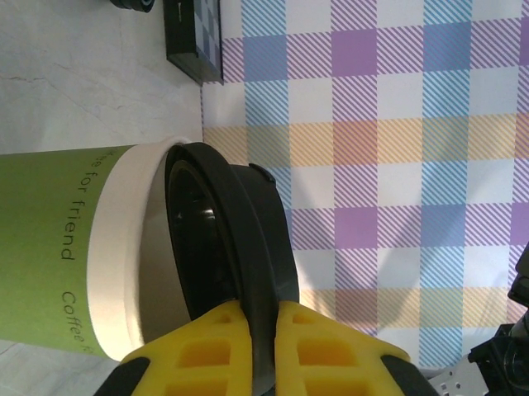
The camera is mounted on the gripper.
What move in the plane normal to the approach direction makes the tool tip face the black lid near column 240, row 232 head-on? Answer: 5 mm left, 31 mm up.
Is the small green cup near column 58, row 247 further left than the gripper is? (yes/no) Answer: Yes.
How far forward until the jaws are level with the small green cup near column 58, row 247? Answer: ~8 mm.
Vertical offset of the small green cup near column 58, row 247 w.r.t. gripper axis, end-effector frame. Answer: 20 mm up.
Where along the depth axis is the black lid near column 240, row 232, counting from the camera? Answer: ~77 mm.
